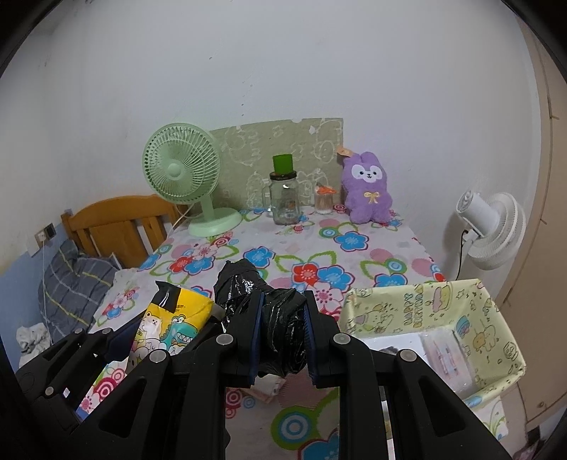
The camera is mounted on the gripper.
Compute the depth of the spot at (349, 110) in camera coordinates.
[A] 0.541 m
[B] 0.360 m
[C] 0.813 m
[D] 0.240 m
[A]
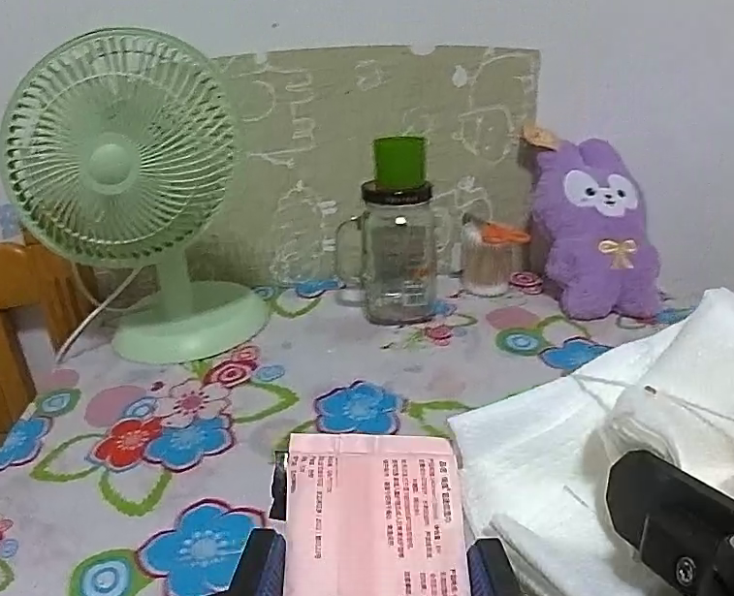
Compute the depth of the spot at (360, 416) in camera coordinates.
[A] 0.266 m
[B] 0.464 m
[B]
